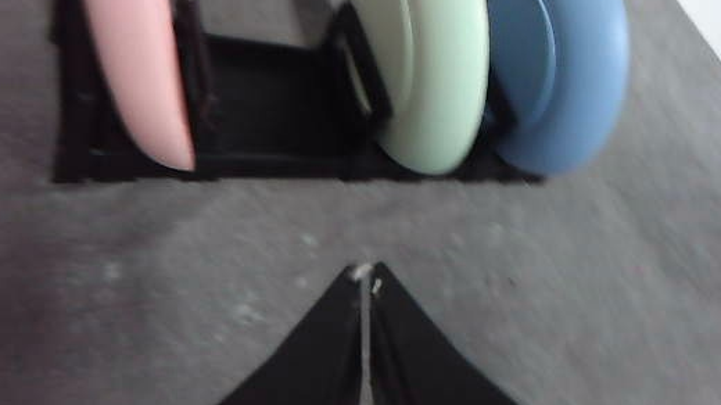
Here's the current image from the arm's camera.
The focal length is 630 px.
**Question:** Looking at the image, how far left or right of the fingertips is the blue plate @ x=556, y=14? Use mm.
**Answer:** right: 124 mm

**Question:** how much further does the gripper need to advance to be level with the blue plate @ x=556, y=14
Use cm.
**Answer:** about 30.8 cm

